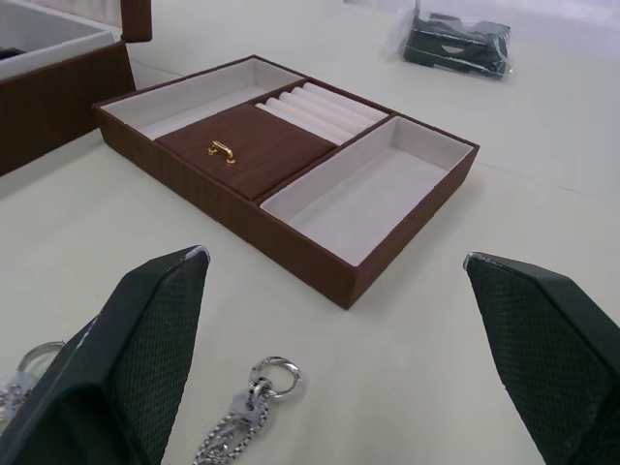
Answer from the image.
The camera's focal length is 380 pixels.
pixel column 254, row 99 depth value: 27.2 centimetres
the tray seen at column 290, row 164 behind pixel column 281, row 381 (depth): 6.3 centimetres
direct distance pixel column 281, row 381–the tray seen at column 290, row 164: 11.7 centimetres
